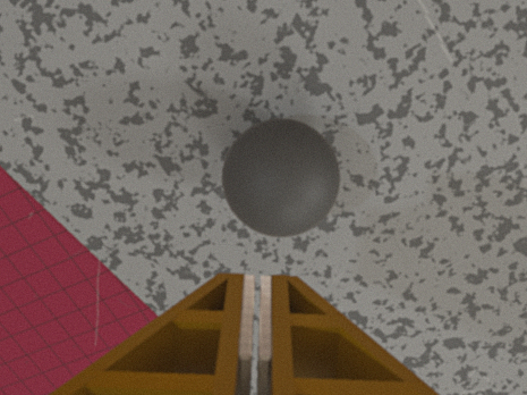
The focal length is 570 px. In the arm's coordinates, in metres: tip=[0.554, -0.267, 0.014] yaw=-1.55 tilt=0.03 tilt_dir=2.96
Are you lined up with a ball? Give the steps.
Ball: pixel (281, 177)
Spot straight below the gripper: (263, 163)
Gap right in the picture: about 0.005 m
Gap up in the picture: about -0.002 m
Picture right, in the arm's axes = (cos(yaw), sin(yaw)) = (cos(-1.55), sin(-1.55)) = (0.021, -1.000)
Picture up, in the arm's axes = (-sin(yaw), cos(yaw)) = (1.000, 0.021)
Move = gap right * picture right + gap up * picture up = 0.005 * (0.021, -1.000) + (-0.002) * (1.000, 0.021) = (-0.002, -0.005) m
Goal = tip + move = (0.554, -0.267) + (-0.002, -0.005) = (0.552, -0.272) m
Distance to move = sqrt((-0.002)^2 + (-0.005)^2) = 0.005 m
Lined up (within 0.02 m)? 0.005 < 0.02, so yes
